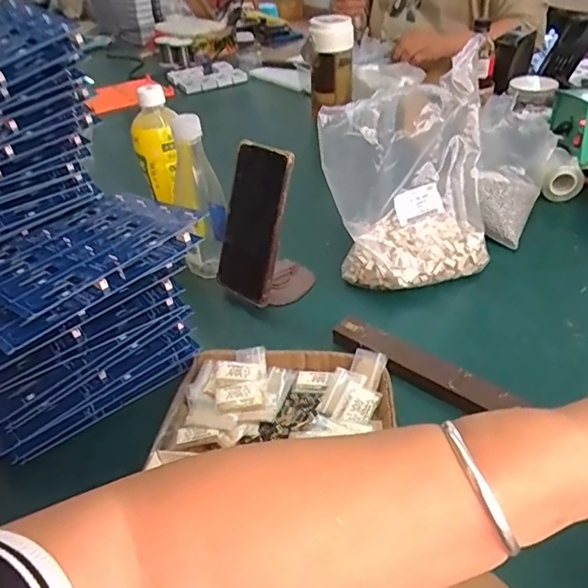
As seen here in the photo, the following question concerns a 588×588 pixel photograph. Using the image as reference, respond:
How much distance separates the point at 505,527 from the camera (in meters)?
0.219

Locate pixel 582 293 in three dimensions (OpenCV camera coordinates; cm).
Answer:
(32.3, 0.0, 59.5)

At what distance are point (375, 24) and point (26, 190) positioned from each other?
3.710 ft

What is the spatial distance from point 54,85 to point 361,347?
424 mm

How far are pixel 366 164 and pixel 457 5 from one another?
0.898 metres

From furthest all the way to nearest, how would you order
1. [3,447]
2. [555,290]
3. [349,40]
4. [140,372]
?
[349,40]
[555,290]
[140,372]
[3,447]

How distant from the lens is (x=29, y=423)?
0.449 m

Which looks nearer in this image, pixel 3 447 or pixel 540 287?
pixel 3 447

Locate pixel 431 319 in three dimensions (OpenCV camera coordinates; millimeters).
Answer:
(155, 28, 602)

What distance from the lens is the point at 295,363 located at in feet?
1.659

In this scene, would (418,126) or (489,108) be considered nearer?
(418,126)

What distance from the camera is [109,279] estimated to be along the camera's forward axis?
45.3 centimetres

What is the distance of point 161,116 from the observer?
61.7 cm

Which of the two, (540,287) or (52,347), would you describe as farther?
(540,287)

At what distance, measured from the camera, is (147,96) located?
0.622 meters

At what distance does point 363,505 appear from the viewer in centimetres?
21.6

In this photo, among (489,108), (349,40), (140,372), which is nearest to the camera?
(140,372)

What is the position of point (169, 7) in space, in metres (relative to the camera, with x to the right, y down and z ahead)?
(-0.415, -0.951, 1.767)

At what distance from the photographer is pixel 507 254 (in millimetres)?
647

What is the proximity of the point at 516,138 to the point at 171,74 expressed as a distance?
39.28 inches

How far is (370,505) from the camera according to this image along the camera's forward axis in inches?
8.50

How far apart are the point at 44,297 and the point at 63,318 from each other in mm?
26

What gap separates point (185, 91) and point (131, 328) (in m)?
0.997
